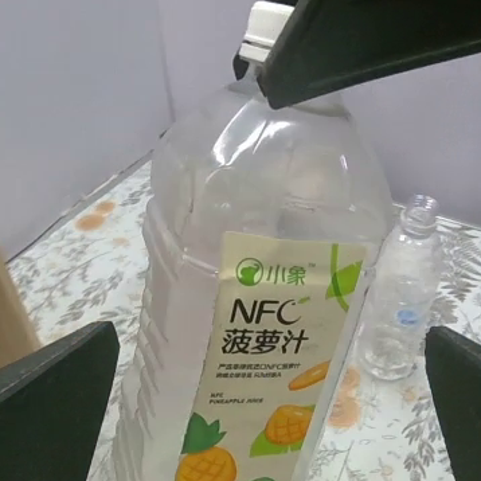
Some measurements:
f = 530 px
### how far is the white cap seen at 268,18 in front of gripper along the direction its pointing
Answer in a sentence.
The approach depth from the fingertips to the white cap seen at 268,18 is about 9.1 cm.

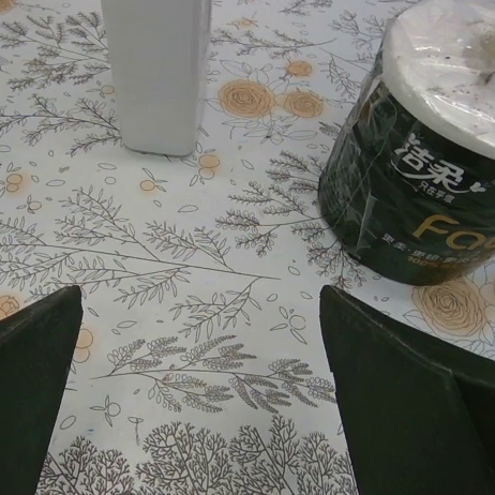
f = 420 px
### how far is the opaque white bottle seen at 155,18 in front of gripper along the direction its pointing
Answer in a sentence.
The approach depth from the fingertips to the opaque white bottle seen at 155,18 is about 11.3 cm.

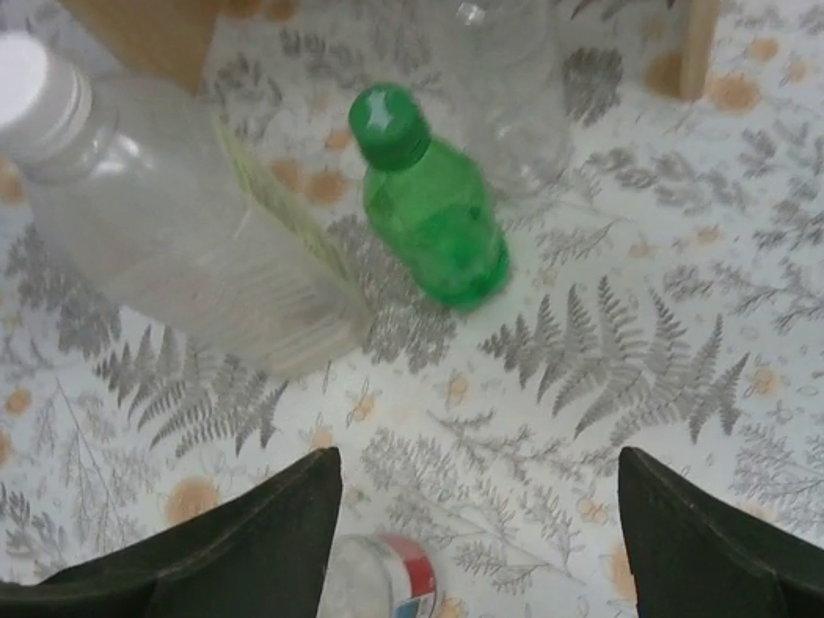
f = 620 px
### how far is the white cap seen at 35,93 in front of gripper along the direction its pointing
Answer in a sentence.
The approach depth from the fingertips to the white cap seen at 35,93 is about 11.7 cm.

